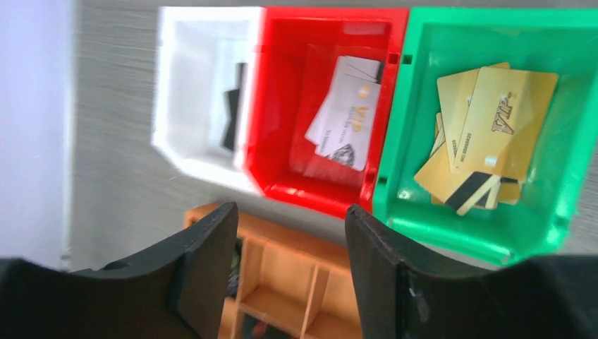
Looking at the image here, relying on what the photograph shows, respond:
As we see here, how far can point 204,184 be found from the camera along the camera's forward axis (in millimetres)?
411

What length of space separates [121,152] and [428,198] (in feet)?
1.461

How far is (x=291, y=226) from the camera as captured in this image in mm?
360

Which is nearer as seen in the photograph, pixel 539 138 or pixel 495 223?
pixel 539 138

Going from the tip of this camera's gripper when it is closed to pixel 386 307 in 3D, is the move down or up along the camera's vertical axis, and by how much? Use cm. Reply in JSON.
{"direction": "down", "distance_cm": 1.9}

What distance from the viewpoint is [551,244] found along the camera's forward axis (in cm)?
19.0

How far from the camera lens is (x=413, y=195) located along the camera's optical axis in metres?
0.293

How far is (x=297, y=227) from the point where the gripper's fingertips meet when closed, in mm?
212

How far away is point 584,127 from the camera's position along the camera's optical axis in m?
0.178

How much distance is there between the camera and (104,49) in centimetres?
46.9

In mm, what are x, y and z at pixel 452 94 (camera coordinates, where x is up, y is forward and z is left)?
(68, 263, -137)

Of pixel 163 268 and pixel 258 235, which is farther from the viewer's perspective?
pixel 258 235

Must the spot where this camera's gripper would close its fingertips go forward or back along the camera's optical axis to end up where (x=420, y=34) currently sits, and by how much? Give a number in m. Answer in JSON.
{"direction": "forward", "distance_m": 0.060}

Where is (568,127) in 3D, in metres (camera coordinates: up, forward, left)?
(0.029, 0.193, -0.175)

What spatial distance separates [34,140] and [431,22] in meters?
0.676

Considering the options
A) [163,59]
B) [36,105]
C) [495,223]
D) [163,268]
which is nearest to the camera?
[163,268]

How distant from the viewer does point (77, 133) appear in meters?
0.523

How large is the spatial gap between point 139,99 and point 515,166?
1.536 feet

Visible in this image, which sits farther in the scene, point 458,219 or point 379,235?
point 458,219

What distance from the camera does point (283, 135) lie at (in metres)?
0.323

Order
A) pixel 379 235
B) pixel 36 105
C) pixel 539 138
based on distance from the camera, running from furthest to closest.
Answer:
pixel 36 105, pixel 539 138, pixel 379 235

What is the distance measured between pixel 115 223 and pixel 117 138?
142 millimetres

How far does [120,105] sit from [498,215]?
510mm

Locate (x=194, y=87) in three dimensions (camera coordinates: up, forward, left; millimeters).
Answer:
(100, 358, 119)

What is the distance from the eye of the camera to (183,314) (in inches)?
3.08

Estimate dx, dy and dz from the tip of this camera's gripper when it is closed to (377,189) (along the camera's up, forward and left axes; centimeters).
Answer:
(0.6, 8.3, -6.6)

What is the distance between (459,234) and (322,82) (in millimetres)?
194
